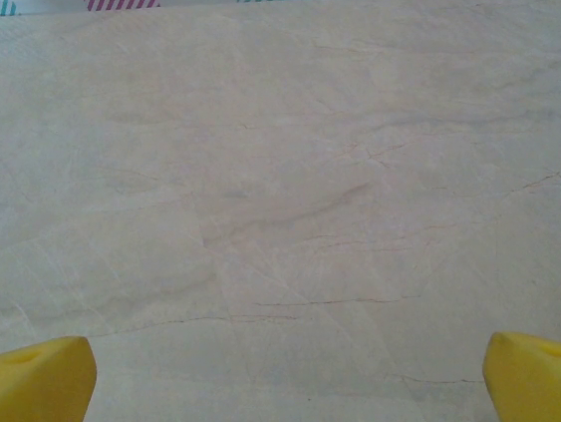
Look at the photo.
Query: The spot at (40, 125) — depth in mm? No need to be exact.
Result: 291 mm.
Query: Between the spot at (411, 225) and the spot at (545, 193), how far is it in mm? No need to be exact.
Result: 74 mm.
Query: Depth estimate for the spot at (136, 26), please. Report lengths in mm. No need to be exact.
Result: 381 mm.
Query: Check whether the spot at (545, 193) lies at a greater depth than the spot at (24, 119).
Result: No.
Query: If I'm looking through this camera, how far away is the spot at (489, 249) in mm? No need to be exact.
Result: 184 mm.
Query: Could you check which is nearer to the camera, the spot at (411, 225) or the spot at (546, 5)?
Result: The spot at (411, 225).
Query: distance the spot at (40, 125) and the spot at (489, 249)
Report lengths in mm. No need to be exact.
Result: 310 mm.
